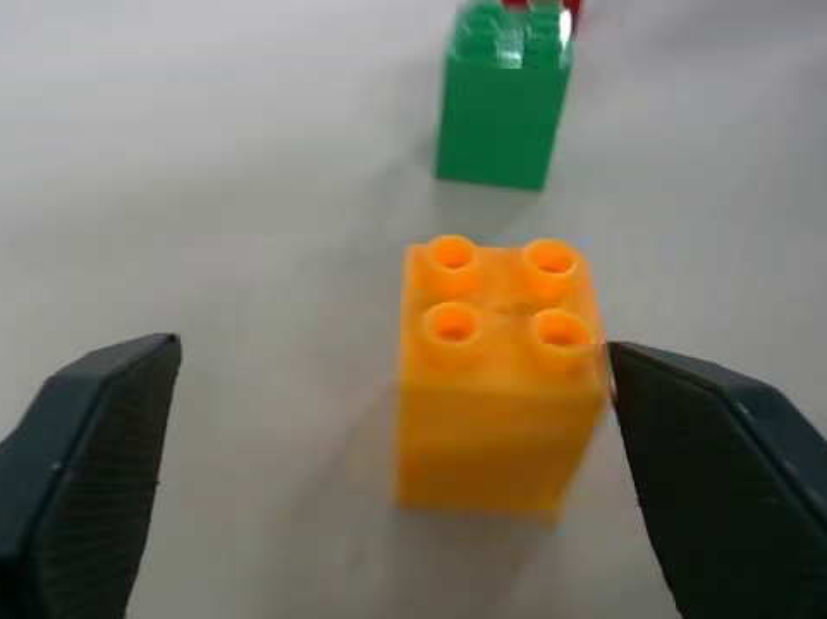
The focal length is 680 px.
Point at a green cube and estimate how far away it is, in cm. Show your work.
Position in the image: (508, 57)
Opposite edges: (494, 183), (514, 10)
Apparent size = √((514 − 494)² + (183 − 10)²) = 174 px
Actual size ≈ 4.5 cm
Depth = focal length × actual size ÷ apparent size = 680 × 4.5 ÷ 174 = 17.6 cm
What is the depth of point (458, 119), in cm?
18.1
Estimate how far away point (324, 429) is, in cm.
14.0
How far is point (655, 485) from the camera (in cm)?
8.8
